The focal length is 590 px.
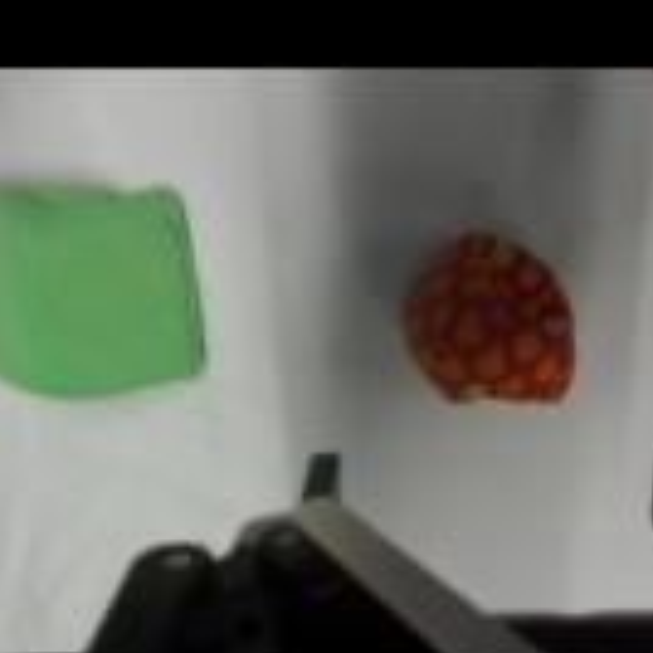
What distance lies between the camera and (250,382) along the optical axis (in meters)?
0.28

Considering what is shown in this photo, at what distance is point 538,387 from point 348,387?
94 millimetres

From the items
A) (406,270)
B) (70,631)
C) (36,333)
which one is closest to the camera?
(36,333)

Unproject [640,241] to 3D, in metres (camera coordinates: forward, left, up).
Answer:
(0.252, -0.138, 0.038)

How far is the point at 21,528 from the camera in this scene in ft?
1.04

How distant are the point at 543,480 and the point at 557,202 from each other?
0.13m

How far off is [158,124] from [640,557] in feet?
1.02

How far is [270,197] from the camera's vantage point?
0.26 m

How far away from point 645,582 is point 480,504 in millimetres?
102

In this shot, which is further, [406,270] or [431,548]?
[431,548]

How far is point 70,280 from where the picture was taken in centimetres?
24.4

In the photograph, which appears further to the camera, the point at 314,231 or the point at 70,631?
the point at 70,631

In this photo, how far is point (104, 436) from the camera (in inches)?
11.79

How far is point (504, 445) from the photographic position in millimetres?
280

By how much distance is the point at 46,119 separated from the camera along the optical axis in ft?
0.88

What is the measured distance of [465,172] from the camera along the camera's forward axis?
0.832 feet

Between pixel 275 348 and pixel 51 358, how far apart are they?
0.09 m

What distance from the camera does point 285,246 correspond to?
0.27m

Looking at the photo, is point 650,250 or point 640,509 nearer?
point 650,250

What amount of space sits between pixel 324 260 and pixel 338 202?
0.085 feet

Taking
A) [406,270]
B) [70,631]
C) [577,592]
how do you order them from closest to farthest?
[406,270] < [577,592] < [70,631]

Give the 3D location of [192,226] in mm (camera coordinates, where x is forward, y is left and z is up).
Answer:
(271, 58, 43)

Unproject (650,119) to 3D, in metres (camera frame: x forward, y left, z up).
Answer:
(0.241, -0.134, 0.086)
